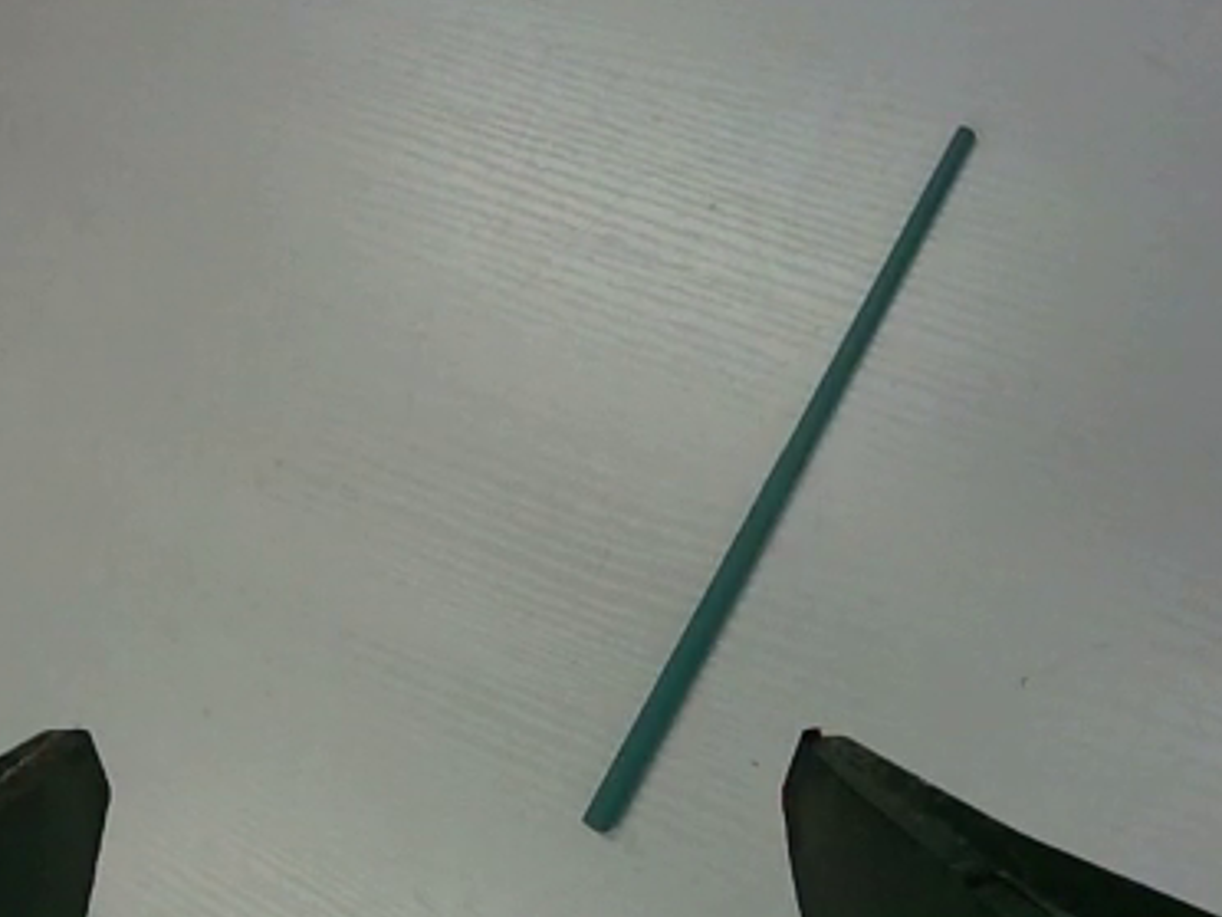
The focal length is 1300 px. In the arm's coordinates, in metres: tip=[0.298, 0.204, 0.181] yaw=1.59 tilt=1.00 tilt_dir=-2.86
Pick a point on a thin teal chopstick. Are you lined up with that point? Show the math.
Thin teal chopstick: pixel (625, 774)
Going straight down, the gripper lands at: (729, 725)
Error right in the picture ≈ -0.025 m
Error up in the picture ≈ -0.012 m
Picture right, in the arm's axes = (cos(yaw), sin(yaw)) = (cos(1.59), sin(1.59)) = (-0.019, 1.000)
Picture up, in the arm's axes = (-sin(yaw), cos(yaw)) = (-1.000, -0.019)
Move = error right × picture right + error up × picture up = -0.025 × (-0.019, 1.000) + (-0.012) × (-1.000, -0.019) = (0.012, -0.025) m
New position = tip + move = (0.298, 0.204) + (0.012, -0.025) = (0.310, 0.179) m
Distance to move = √(0.012² + (-0.025)²) = 0.028 m
Lined up (within 0.02 m)? 0.028 ≥ 0.02, so no
